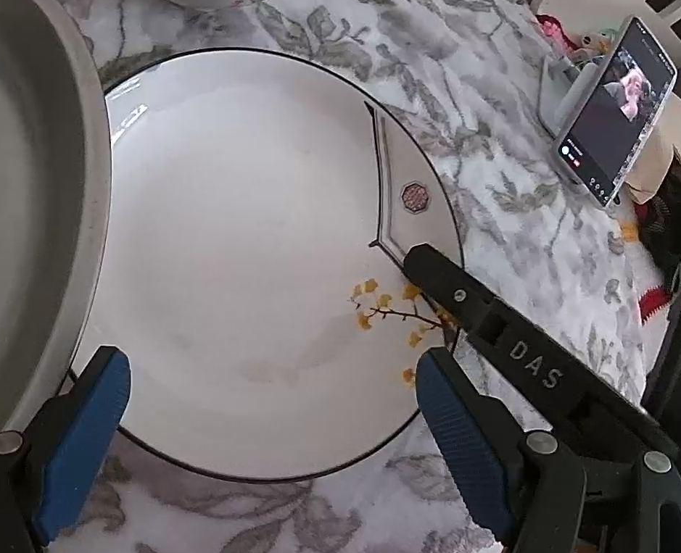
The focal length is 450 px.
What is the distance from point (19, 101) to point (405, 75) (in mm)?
221

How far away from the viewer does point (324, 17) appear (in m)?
0.244

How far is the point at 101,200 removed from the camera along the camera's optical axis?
10.8 cm

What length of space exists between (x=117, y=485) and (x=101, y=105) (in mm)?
137

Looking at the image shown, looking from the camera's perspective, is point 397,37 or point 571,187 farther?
point 571,187

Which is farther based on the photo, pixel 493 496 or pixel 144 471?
pixel 144 471

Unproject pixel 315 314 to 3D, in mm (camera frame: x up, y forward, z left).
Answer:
(-17, 193, 11)

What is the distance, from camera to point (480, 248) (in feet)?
0.825

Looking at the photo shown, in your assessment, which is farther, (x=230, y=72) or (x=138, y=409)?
(x=230, y=72)

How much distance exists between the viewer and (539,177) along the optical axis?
297mm

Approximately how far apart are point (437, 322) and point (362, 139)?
0.094m

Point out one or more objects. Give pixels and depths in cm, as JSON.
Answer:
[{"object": "grey leaf-patterned fleece tablecloth", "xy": [257, 527], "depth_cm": 16.2}]

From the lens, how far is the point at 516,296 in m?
0.258

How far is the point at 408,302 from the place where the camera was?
0.207m

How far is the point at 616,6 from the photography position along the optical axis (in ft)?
1.304

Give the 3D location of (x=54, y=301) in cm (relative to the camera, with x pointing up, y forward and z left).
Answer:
(-0.8, 10.2, 7.6)

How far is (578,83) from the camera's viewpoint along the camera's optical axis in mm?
291

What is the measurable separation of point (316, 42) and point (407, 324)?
167mm
